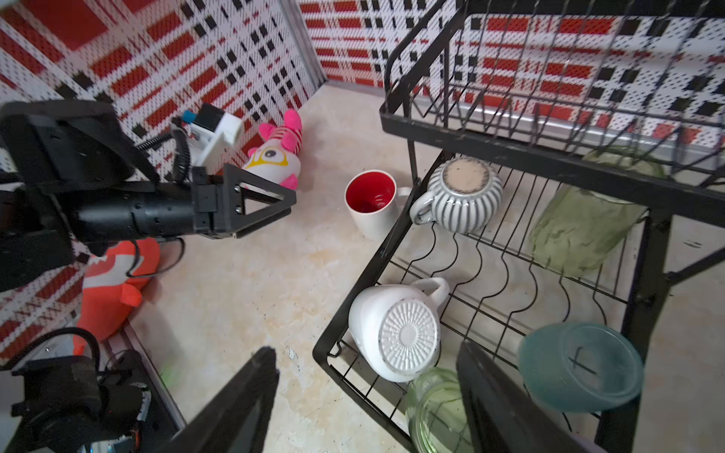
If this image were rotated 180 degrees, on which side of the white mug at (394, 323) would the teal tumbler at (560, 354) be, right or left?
left

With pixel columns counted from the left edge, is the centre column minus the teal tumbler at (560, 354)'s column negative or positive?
negative

